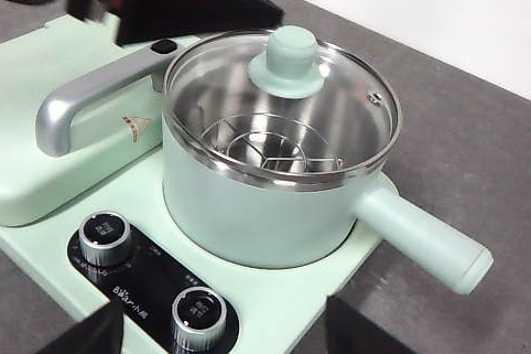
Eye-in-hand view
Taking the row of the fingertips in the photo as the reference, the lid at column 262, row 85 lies above it.
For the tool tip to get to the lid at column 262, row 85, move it 2 cm right, 2 cm up and 21 cm forward.
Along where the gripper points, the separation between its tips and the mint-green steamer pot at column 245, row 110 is 28 cm.
